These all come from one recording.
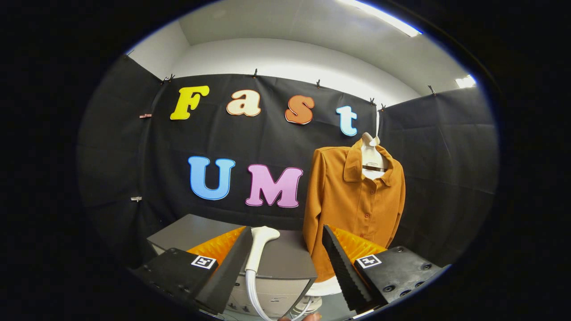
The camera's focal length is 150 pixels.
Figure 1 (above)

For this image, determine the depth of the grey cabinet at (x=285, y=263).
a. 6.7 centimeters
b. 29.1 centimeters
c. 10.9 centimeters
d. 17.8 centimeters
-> b. 29.1 centimeters
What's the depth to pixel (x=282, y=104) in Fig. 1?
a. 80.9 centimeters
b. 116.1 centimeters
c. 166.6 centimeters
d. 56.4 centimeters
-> a. 80.9 centimeters
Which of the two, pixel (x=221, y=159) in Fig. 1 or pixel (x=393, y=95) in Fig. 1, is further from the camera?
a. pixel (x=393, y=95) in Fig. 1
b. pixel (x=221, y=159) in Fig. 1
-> a. pixel (x=393, y=95) in Fig. 1
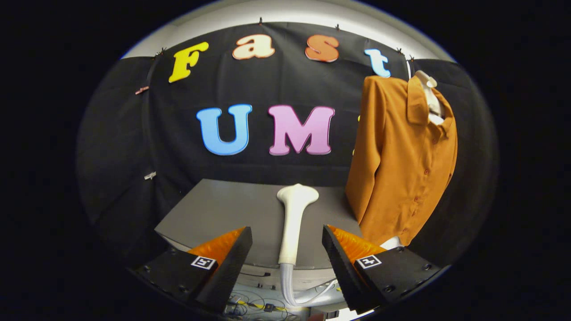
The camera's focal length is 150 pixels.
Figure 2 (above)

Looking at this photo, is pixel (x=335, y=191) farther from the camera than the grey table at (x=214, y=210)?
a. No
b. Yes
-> b. Yes
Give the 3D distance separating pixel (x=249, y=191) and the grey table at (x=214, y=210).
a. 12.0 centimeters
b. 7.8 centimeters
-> a. 12.0 centimeters
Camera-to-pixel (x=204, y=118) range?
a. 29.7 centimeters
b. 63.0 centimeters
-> b. 63.0 centimeters
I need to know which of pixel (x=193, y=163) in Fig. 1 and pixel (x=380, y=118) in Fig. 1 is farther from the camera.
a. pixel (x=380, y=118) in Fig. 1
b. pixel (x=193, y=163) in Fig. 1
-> a. pixel (x=380, y=118) in Fig. 1
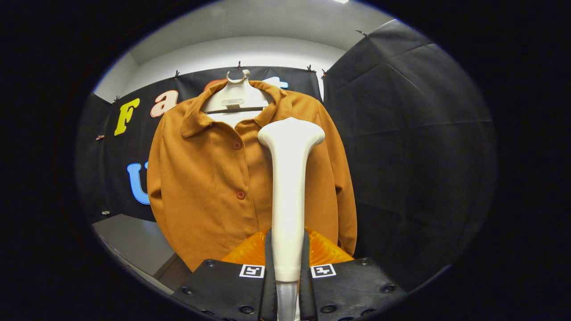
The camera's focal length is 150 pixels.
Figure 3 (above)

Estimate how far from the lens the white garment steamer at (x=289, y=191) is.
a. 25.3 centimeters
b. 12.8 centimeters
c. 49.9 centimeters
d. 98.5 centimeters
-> b. 12.8 centimeters
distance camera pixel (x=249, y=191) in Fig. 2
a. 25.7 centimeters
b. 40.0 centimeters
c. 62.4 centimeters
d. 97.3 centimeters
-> b. 40.0 centimeters
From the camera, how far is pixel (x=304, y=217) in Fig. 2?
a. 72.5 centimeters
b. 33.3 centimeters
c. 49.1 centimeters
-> b. 33.3 centimeters
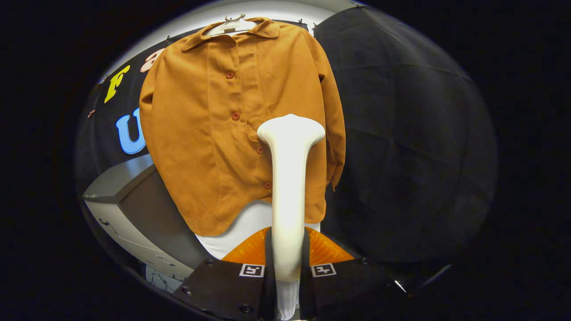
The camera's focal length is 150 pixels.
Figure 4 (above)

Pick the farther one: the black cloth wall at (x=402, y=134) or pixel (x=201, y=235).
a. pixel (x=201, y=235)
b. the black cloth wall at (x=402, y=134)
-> b. the black cloth wall at (x=402, y=134)
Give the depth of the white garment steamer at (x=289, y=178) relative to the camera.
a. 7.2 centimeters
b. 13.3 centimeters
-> b. 13.3 centimeters
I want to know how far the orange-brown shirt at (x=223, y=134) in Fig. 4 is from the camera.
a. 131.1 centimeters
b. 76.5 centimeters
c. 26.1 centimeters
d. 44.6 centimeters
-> c. 26.1 centimeters
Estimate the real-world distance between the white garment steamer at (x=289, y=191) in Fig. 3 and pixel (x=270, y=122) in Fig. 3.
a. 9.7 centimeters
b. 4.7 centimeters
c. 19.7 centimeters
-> c. 19.7 centimeters
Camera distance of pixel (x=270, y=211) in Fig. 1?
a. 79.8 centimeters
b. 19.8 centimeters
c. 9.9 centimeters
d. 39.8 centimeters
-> a. 79.8 centimeters
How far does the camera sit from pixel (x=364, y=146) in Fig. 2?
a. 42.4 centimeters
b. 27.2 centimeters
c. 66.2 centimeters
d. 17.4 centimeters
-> b. 27.2 centimeters
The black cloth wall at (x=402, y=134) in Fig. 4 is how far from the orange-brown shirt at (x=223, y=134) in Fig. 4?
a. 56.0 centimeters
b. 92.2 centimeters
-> a. 56.0 centimeters
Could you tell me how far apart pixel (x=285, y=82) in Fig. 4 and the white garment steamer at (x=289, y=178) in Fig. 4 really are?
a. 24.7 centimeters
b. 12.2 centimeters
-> a. 24.7 centimeters
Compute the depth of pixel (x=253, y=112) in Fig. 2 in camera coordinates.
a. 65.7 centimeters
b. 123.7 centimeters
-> a. 65.7 centimeters
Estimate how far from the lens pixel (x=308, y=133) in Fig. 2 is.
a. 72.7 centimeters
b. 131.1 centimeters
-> a. 72.7 centimeters
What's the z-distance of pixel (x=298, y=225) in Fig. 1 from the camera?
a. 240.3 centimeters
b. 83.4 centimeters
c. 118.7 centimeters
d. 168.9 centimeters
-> b. 83.4 centimeters
